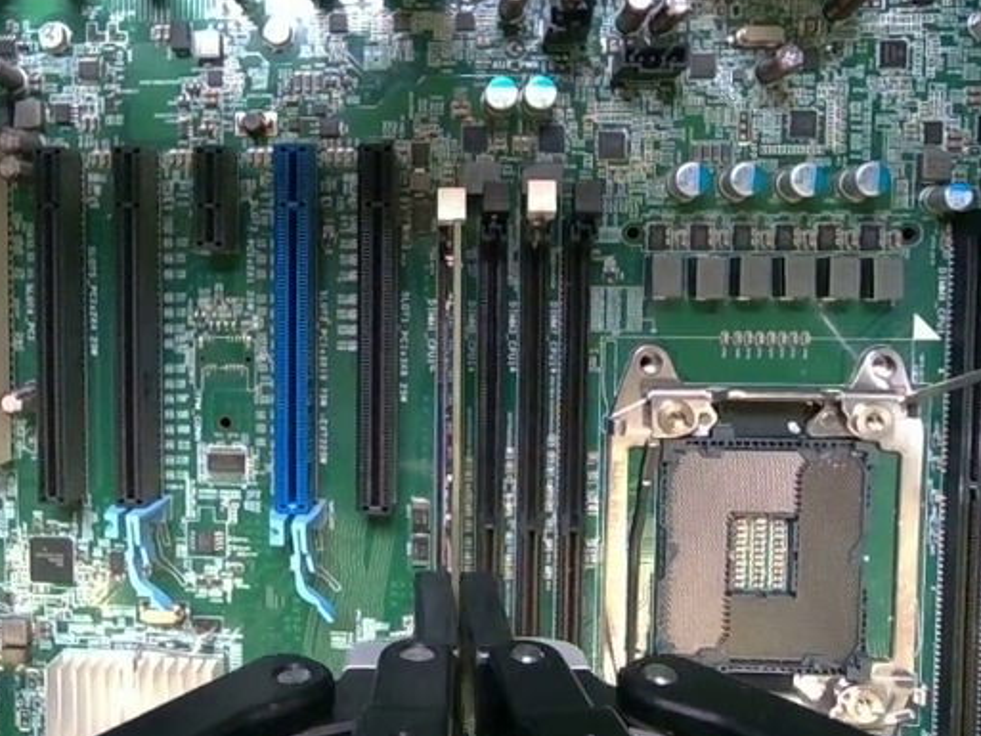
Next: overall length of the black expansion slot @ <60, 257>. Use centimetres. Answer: 8.8
